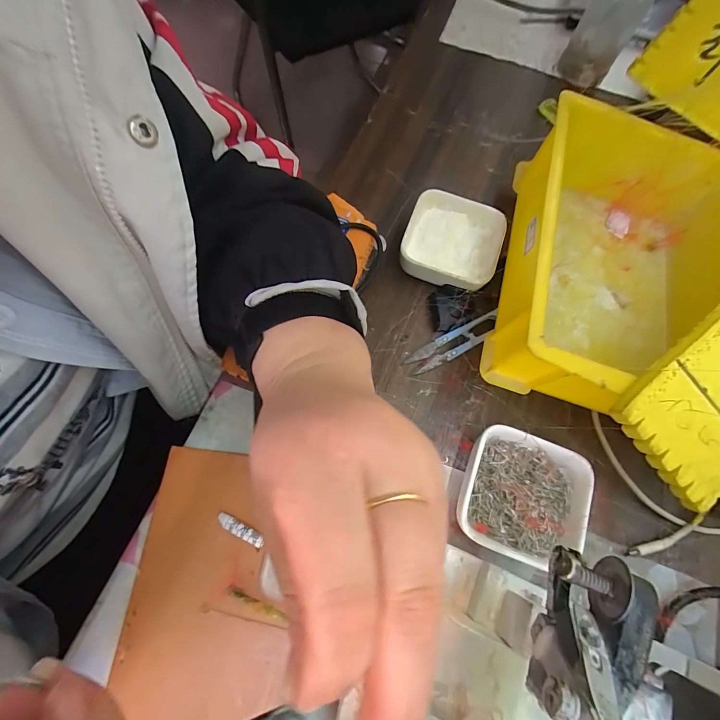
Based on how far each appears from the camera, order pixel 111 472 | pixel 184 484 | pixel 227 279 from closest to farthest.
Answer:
pixel 227 279
pixel 184 484
pixel 111 472

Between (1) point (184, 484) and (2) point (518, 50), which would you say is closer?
(1) point (184, 484)

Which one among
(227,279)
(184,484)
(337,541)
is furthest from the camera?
(184,484)

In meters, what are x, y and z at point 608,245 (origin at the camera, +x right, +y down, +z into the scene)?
(0.234, -0.108, 0.347)

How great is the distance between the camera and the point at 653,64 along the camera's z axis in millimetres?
294

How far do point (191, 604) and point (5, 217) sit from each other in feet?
0.779

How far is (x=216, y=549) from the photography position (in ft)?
0.828

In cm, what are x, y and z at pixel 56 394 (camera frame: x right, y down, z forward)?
(-17.9, 2.0, 21.6)

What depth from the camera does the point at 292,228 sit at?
0.762 ft

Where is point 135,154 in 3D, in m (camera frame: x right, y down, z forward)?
(-0.111, -0.102, 0.182)

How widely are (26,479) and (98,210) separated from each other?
0.537 feet

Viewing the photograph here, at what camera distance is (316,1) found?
2.131 feet

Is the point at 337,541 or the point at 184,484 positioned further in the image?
the point at 184,484

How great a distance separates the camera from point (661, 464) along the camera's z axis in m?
0.207

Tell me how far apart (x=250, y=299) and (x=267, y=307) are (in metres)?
0.011

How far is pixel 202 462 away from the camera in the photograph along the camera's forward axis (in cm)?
27.2

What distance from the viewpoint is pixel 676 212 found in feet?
1.116

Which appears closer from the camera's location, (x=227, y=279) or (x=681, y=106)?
(x=227, y=279)

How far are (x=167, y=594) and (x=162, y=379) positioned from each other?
0.465ft

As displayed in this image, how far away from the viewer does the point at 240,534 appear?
0.255m

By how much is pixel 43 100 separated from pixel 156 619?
28.4 centimetres

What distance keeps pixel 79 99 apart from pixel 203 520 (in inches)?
9.71

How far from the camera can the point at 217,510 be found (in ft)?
0.853
